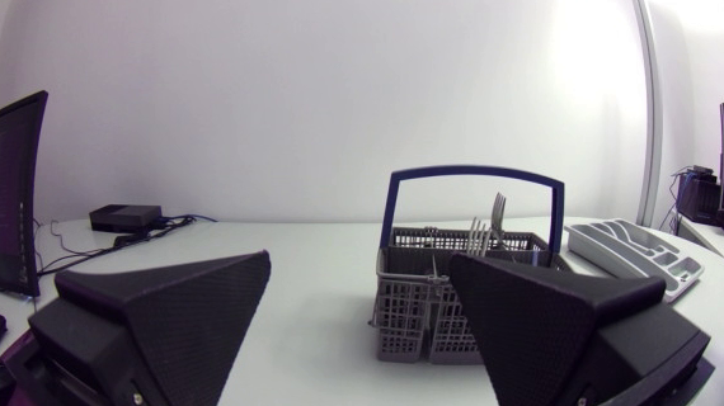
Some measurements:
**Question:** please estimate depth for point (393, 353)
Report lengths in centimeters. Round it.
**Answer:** Close to 29 centimeters.

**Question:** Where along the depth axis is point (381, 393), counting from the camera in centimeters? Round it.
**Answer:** Around 25 centimeters.

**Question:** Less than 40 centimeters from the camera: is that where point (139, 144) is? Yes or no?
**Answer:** No

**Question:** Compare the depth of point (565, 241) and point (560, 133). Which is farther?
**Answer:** I'd go with point (560, 133).

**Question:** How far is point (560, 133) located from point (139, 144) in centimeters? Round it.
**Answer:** I'd say 141 centimeters.

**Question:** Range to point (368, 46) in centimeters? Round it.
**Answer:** Around 70 centimeters.

